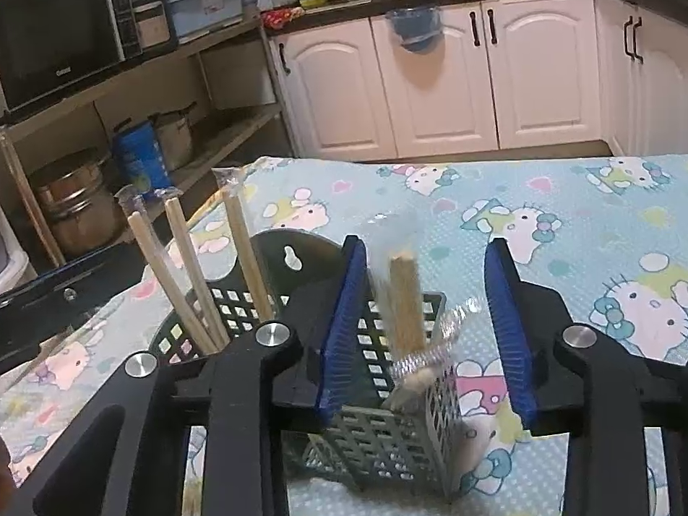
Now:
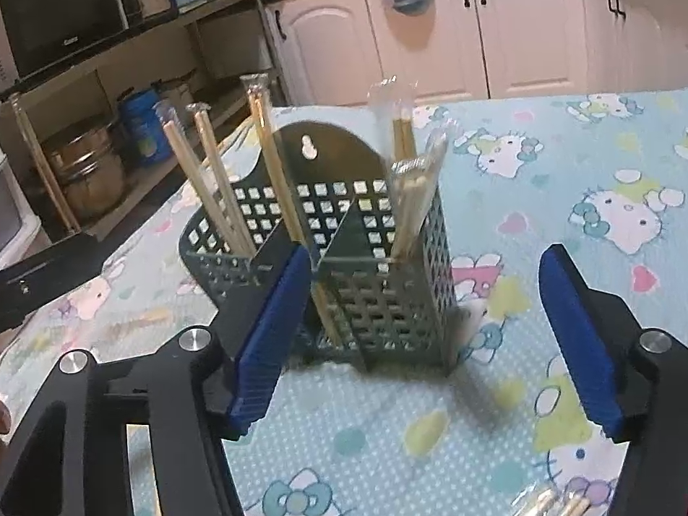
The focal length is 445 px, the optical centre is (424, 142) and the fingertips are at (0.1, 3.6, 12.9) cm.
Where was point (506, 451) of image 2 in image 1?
out of view
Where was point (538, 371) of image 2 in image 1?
[550, 505]
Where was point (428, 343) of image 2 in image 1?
[426, 470]
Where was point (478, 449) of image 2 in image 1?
out of view
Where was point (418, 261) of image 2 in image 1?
[419, 415]
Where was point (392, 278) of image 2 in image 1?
[387, 422]
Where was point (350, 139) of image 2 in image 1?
[339, 254]
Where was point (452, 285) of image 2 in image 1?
[456, 398]
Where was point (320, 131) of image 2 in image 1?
[304, 243]
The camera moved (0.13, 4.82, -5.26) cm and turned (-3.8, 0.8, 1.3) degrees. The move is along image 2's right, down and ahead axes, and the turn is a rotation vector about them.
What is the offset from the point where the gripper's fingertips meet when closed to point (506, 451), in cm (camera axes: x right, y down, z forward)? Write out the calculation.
Same point in image 1: out of view, so can't triangulate
Depth ~ 21.0 cm
Right of the camera ~ 4.8 cm
Down from the camera ~ 18.0 cm
Offset = (right, down, depth) - fingertips = (4.8, 18.0, 21.0) - (0.1, 3.6, 12.9) = (4.7, 14.4, 8.1) cm
Would closing now pinch that exact spot? no
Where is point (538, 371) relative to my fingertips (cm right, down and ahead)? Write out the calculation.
Same point in image 1: (550, 505)
Lens distortion: too large to triangulate
Depth ~ 25.3 cm
Right of the camera ~ 7.4 cm
Down from the camera ~ 14.8 cm
Offset = (right, down, depth) - fingertips = (7.4, 14.8, 25.3) - (0.1, 3.6, 12.9) = (7.3, 11.2, 12.4) cm
Would closing now pinch that exact spot? no
